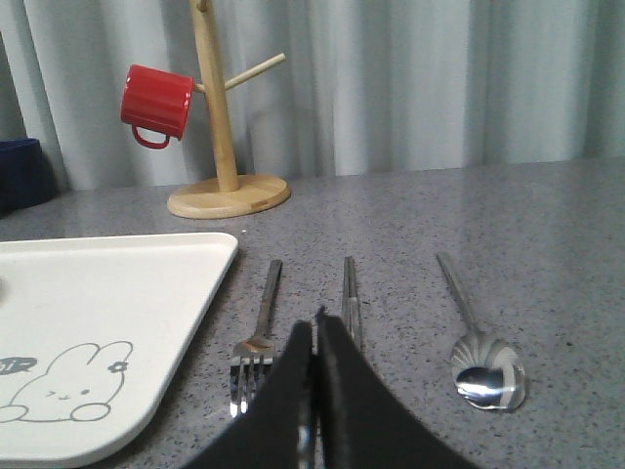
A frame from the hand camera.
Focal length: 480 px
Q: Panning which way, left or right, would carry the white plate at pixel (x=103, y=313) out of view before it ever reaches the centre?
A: right
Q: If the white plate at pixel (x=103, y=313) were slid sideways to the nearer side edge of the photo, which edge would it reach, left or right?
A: left
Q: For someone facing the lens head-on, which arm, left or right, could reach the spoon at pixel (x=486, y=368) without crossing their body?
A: left
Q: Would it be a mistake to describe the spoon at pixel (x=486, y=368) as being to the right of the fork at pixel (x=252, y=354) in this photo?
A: no
